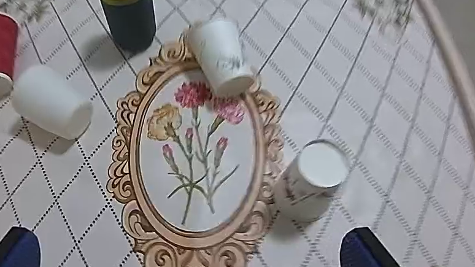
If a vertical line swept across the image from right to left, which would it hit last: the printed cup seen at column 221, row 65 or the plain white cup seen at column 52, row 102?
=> The plain white cup.
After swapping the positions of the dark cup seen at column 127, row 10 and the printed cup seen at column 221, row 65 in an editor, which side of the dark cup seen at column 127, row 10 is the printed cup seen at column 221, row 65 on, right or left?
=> Left.
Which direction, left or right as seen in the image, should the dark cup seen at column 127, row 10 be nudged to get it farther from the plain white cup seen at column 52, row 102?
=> Right.
